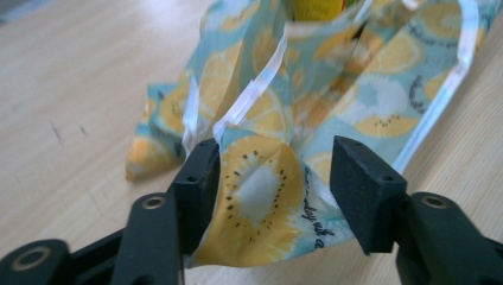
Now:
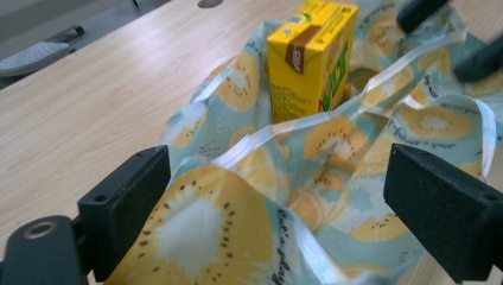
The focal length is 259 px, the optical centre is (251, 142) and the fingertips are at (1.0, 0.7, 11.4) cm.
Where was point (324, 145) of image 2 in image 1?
[342, 52]
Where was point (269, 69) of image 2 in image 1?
out of view
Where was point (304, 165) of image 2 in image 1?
[321, 72]
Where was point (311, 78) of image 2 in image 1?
out of view
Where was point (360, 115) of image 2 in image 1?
[378, 20]
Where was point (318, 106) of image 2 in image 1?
[342, 3]
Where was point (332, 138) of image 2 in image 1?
[350, 45]
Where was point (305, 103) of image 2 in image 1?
[329, 2]
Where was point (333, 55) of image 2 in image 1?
out of view
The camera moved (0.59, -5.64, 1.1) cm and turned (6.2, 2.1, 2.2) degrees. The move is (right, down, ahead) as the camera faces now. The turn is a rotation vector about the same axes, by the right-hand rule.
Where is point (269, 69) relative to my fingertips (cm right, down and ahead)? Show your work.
Same point in image 1: out of view, so can't triangulate
Depth by eye: about 18.8 cm
Right of the camera = (x - centre x) * depth / focal length = (269 - 251) * 18.8 / 259 = 1.3 cm
Down from the camera = (y - centre y) * depth / focal length = (69 - 142) * 18.8 / 259 = -5.3 cm
From the fingertips = (right, down, depth) - fingertips = (1.3, -5.3, 18.8) - (1.0, 0.7, 11.4) = (0.3, -6.0, 7.4) cm
If I closed now, would that point be between the fingertips? no
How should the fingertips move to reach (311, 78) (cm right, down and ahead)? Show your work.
Same point in image 1: out of view, so can't triangulate
Depth by eye: about 17.5 cm
Right of the camera = (x - centre x) * depth / focal length = (311 - 251) * 17.5 / 259 = 4.1 cm
Down from the camera = (y - centre y) * depth / focal length = (78 - 142) * 17.5 / 259 = -4.3 cm
From the fingertips = (right, down, depth) - fingertips = (4.1, -4.3, 17.5) - (1.0, 0.7, 11.4) = (3.1, -5.0, 6.1) cm
If I closed now, would that point be between the fingertips? no
